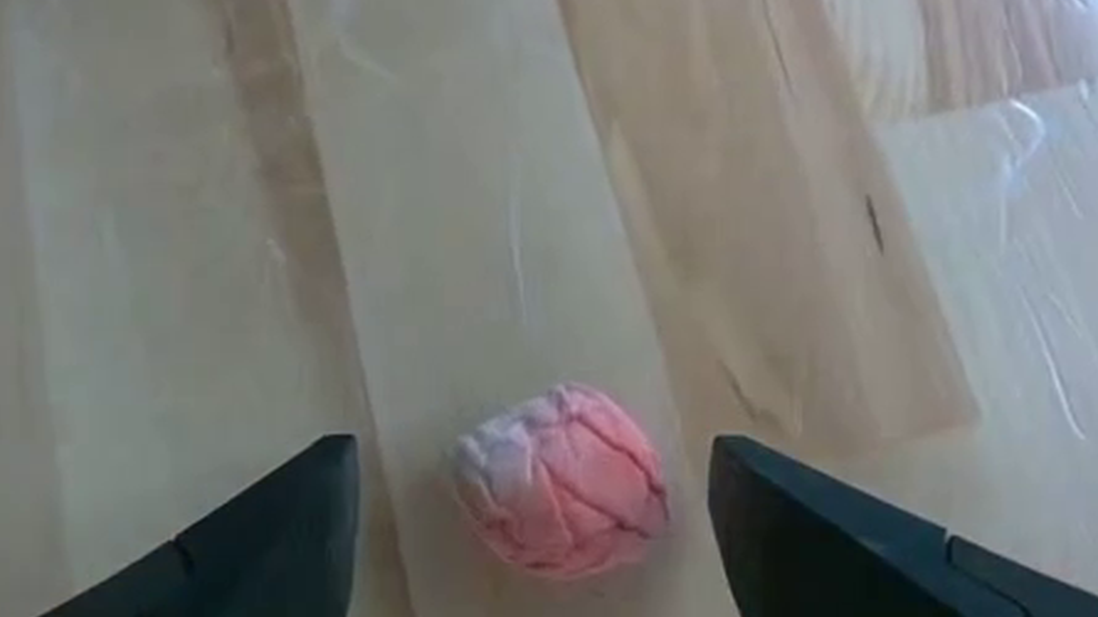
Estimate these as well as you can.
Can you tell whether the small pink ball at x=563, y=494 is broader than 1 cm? yes
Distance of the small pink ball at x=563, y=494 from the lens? 10.2 cm
